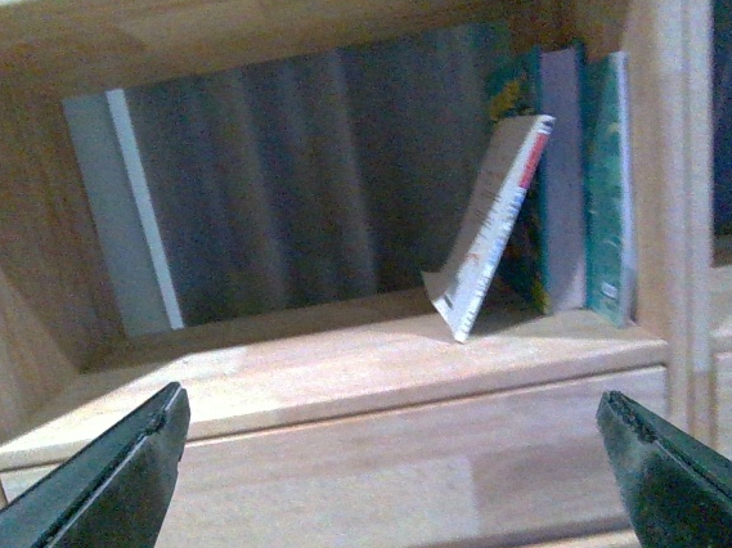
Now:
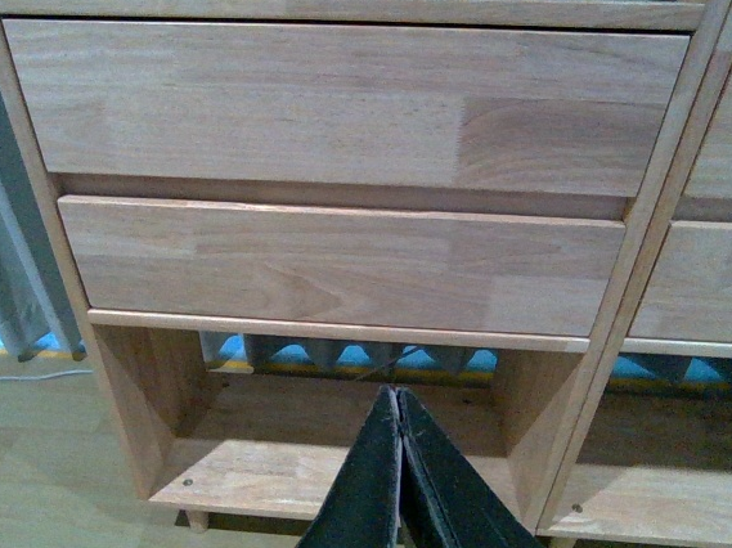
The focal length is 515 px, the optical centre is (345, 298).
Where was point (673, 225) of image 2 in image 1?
hidden
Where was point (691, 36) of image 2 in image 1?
[666, 367]
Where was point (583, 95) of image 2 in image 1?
[583, 432]
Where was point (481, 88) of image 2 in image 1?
[483, 446]
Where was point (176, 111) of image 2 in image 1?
[181, 522]
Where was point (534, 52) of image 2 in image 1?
[525, 407]
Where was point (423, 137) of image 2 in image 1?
[437, 498]
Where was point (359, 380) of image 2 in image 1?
out of view
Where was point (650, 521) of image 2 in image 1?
out of view
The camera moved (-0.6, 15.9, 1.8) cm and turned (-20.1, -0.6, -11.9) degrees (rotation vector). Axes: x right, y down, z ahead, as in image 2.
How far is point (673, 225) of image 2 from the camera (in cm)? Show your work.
Match in image 1: hidden, so can't triangulate
Depth ≈ 46.4 cm
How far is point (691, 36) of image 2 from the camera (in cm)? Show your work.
Match in image 1: (666, 367)
Lens distortion: small
Corrected for the turn = (666, 367) rotated by (20.1, 0.6, 11.9) degrees = (669, 252)
Disparity in y = 252 - 36 = 216 px
Pixels from centre = 252 - 298 = -46 px
Depth = (focal length * move down - pixels from centre * move ahead) / disparity = (515 * 15.9 - (-46) * 1.8) / 216 = (8188.5 - (-82.8)) / 216 = 8271.3 / 216 = 38.3 cm
